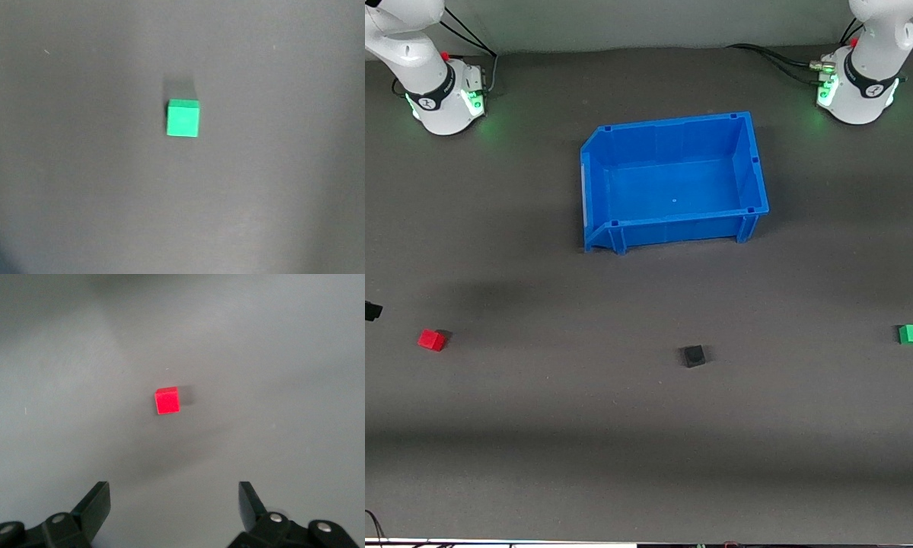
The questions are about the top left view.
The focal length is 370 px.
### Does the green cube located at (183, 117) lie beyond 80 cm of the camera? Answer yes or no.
No.

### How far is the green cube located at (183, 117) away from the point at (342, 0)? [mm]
211 mm.

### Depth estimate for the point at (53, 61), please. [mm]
447 mm.

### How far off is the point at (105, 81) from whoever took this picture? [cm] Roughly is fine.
45 cm.

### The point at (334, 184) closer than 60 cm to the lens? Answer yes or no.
Yes.

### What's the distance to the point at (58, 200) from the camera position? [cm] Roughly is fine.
52 cm.

